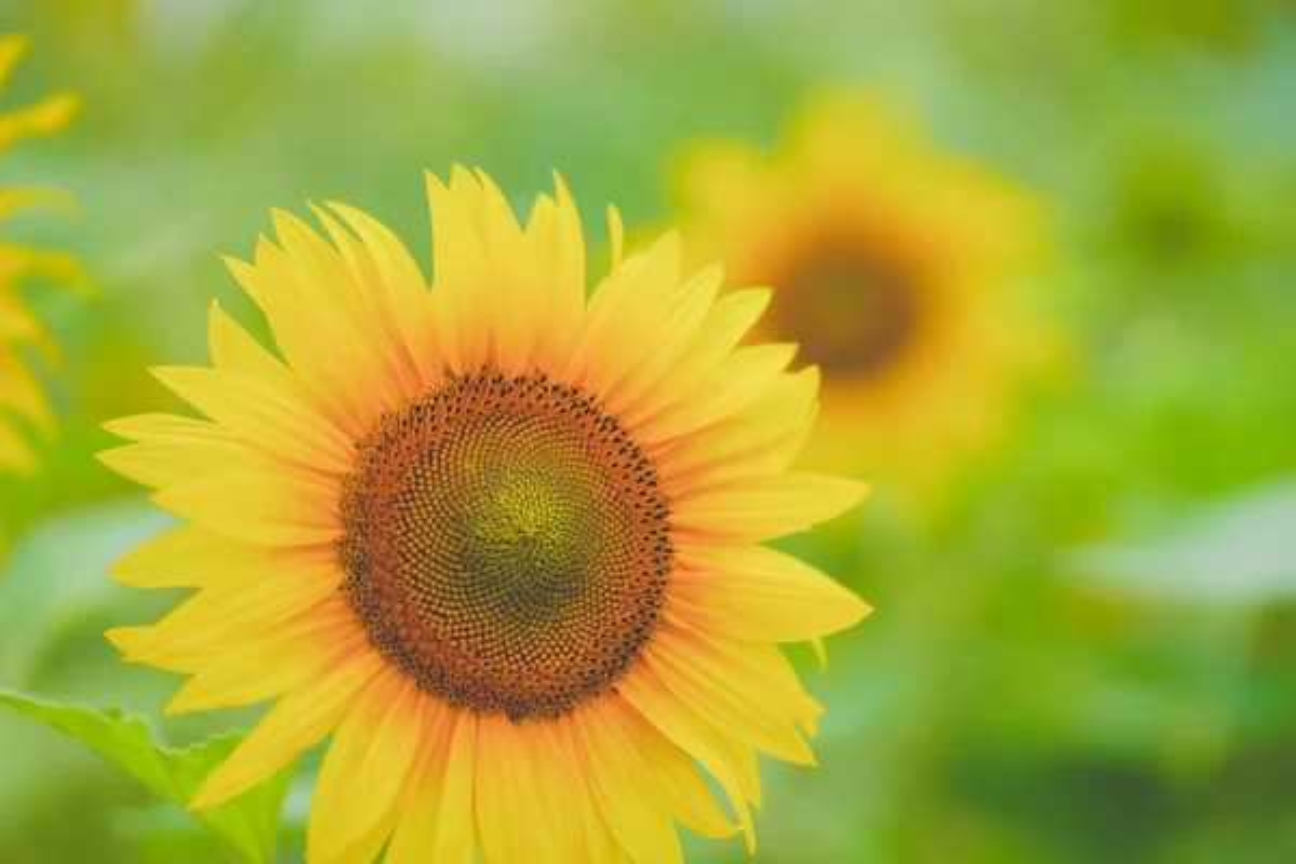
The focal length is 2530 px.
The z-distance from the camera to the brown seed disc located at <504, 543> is 0.620m.
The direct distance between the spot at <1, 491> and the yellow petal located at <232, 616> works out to 0.169m.
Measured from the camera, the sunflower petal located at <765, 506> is 0.632m away.
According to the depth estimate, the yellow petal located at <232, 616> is 0.579m from the camera.
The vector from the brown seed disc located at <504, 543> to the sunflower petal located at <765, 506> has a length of 0.066m.
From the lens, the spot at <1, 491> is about 0.720m away.
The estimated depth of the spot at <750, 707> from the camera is 0.619m.
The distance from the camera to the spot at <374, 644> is 0.604m.
